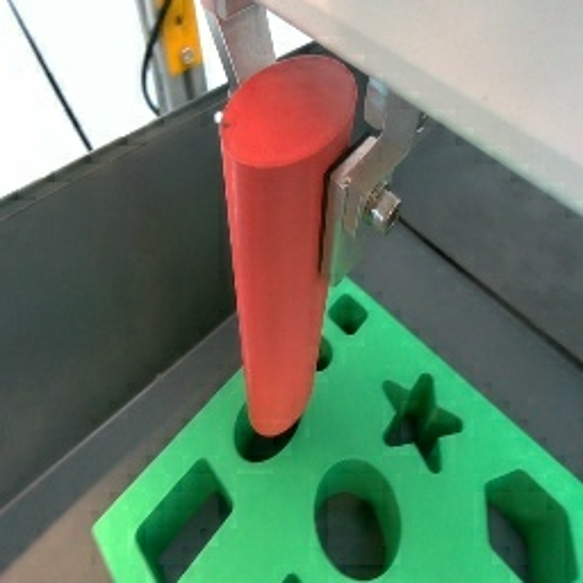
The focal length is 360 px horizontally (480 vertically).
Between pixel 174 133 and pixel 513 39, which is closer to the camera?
pixel 513 39

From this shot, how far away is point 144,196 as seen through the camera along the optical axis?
26.9 cm

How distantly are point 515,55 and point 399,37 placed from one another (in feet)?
0.074

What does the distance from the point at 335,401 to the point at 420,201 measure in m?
0.237

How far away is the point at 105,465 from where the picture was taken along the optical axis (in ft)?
0.913

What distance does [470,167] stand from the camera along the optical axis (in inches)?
14.77

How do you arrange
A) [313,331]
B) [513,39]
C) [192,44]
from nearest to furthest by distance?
1. [513,39]
2. [313,331]
3. [192,44]

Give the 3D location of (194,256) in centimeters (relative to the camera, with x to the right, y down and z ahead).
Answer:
(-7.9, -2.3, 31.1)

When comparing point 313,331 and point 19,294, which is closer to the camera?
point 313,331

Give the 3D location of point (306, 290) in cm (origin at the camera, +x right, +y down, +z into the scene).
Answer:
(0.8, 0.0, 13.6)

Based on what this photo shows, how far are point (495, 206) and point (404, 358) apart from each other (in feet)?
0.611

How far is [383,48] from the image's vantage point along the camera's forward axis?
0.078m

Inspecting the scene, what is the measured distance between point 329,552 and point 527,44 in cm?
24.9

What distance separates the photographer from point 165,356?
318 millimetres

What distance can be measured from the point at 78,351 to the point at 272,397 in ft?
0.578

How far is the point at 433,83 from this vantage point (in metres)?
0.074

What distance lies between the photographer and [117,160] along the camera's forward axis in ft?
0.820

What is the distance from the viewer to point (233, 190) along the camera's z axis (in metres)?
0.111

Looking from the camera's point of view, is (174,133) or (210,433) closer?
(210,433)

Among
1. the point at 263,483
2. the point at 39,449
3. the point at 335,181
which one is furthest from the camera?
the point at 39,449

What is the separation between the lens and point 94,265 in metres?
0.260

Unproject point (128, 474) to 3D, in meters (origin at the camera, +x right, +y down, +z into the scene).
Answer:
(-0.122, 0.107, 0.275)

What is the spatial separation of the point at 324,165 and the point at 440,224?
1.078 feet
